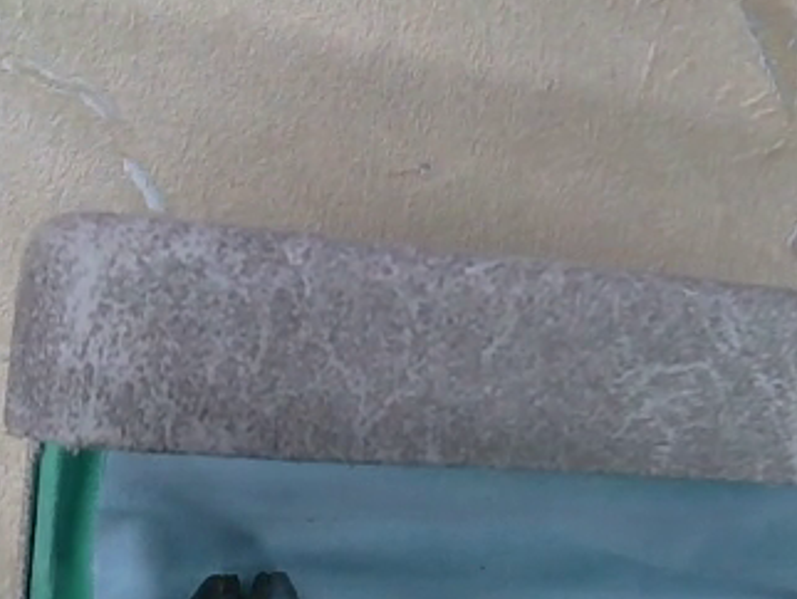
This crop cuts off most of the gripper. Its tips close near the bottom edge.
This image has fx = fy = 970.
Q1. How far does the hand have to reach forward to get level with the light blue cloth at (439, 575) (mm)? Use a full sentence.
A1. The axial distance from the jaws to the light blue cloth at (439, 575) is 6 mm.

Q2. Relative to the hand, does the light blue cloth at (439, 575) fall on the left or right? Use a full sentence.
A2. For alignment with the light blue cloth at (439, 575), the direction of travel is right.

